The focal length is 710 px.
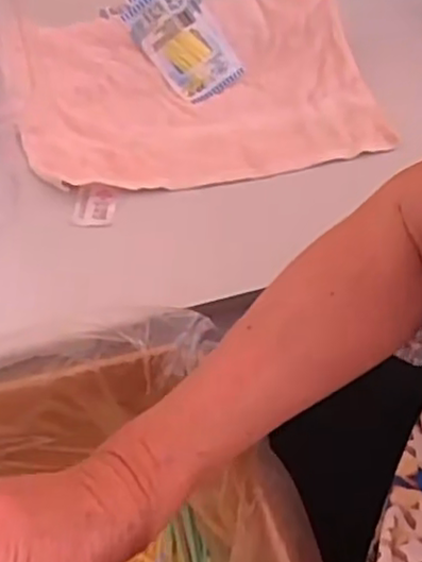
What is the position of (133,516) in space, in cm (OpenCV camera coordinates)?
(-3.3, 10.4, 32.9)

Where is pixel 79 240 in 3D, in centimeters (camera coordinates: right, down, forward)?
(-9.5, -3.1, 53.9)

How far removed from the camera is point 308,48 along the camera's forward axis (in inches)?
26.21

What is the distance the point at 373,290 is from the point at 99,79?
0.372 metres

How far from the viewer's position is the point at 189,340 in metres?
0.443

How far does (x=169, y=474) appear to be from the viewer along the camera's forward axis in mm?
341

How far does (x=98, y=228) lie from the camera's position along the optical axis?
0.541 metres

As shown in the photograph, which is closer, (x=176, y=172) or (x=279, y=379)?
(x=279, y=379)

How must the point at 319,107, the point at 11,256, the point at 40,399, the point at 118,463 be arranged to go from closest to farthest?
the point at 118,463, the point at 40,399, the point at 11,256, the point at 319,107

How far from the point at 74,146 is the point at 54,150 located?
17 mm

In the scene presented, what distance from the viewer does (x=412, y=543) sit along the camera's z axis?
0.330 metres

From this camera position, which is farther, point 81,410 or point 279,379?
point 81,410

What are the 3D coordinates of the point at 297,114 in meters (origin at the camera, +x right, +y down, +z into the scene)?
(0.077, -0.149, 0.621)

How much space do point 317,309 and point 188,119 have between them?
0.308 metres

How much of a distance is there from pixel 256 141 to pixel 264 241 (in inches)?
3.73

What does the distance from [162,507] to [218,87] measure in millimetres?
423

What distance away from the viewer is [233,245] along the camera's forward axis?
0.551 metres

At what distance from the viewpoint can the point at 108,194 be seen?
55.4 centimetres

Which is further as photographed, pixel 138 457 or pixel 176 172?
pixel 176 172

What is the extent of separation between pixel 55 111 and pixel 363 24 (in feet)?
1.886

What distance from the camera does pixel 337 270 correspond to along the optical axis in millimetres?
371

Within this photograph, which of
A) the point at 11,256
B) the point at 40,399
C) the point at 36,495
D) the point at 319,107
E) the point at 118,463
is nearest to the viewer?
the point at 36,495

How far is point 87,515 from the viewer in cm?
31.6
